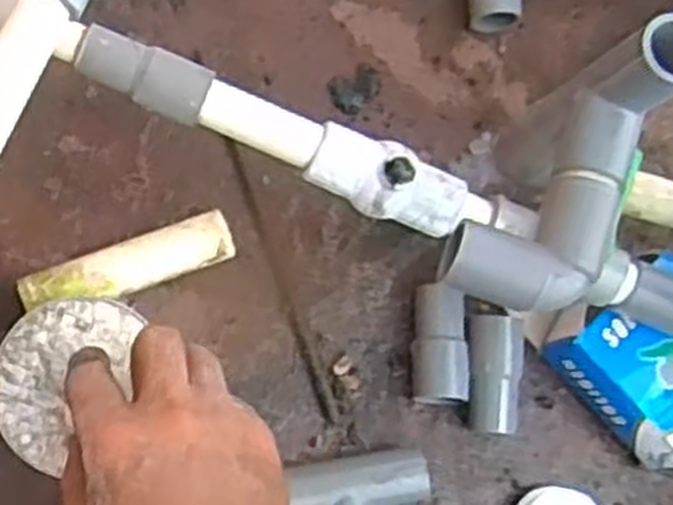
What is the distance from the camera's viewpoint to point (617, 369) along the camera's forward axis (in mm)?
635

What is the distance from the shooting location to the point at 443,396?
2.070 ft

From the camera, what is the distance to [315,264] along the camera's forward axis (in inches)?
25.86

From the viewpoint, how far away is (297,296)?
650 mm

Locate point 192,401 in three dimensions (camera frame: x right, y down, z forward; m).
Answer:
(-0.062, 0.064, 0.423)

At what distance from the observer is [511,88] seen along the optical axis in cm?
70.6

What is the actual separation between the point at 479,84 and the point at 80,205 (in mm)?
280

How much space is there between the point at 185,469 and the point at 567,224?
0.678 feet

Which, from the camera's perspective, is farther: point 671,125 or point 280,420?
point 671,125

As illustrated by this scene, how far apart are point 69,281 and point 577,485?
34.4cm

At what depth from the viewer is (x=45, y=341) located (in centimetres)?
52.9

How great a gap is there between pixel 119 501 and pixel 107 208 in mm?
281

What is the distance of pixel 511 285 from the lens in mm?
467

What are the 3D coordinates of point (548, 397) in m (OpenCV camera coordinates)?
(0.129, 0.092, 0.670)

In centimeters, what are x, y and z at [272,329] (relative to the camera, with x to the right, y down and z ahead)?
(-4.3, 5.0, 64.3)

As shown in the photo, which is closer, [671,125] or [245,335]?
[245,335]

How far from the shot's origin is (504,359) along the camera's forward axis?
64.3cm

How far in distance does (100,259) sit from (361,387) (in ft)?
0.608

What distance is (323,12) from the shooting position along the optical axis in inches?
27.54

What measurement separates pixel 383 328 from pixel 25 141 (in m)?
0.263
